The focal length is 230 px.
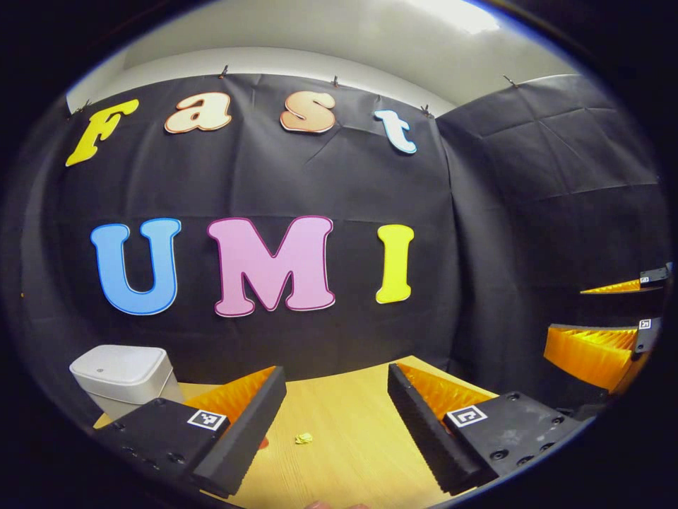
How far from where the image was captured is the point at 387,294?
0.776m

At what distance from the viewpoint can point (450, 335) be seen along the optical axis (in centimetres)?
86.5

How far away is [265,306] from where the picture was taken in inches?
24.59

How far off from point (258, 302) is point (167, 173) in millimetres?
554

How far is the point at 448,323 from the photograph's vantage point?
2.833 feet

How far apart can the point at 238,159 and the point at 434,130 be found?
0.950 meters

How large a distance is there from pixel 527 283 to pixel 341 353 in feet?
2.580

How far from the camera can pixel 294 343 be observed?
66.1 centimetres

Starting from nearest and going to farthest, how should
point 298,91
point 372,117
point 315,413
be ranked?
point 315,413, point 298,91, point 372,117

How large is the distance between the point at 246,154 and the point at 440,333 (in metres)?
1.073

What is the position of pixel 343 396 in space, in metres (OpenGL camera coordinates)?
(0.016, -0.510, -0.587)

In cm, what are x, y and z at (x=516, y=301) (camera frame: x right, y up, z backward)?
(70.9, -20.7, -67.7)

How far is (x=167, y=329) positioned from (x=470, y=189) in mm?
1296

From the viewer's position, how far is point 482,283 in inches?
30.61

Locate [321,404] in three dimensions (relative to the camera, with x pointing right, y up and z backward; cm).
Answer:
(-5.1, -51.6, -54.7)

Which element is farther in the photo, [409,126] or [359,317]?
[409,126]

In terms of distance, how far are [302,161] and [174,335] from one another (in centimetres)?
75.8

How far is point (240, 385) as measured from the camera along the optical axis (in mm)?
103

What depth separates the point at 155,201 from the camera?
0.503 m

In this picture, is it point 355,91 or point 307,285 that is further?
point 355,91

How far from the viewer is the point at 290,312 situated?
65.7 cm

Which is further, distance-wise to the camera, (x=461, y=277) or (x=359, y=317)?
(x=461, y=277)

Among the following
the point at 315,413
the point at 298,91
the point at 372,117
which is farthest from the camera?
the point at 372,117
